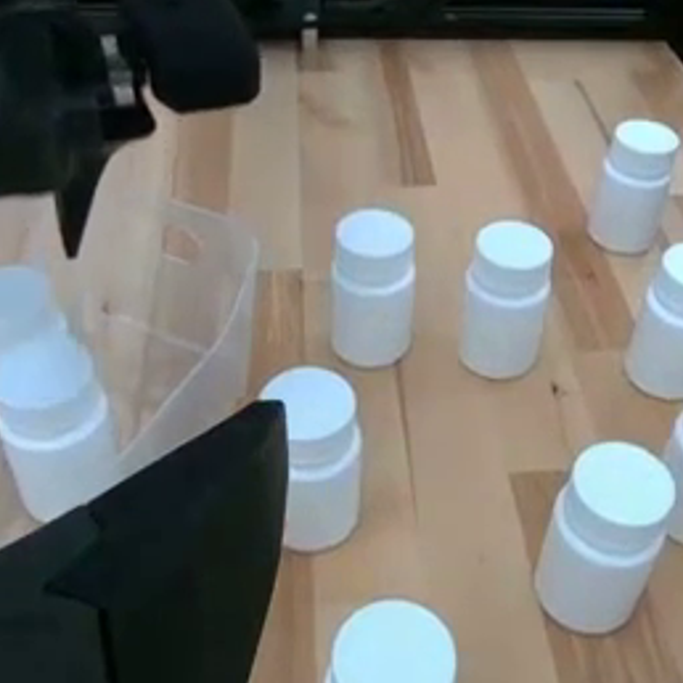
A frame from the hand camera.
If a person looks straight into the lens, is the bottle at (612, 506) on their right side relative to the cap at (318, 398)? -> no
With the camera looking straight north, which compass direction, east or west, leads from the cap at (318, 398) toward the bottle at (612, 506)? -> east
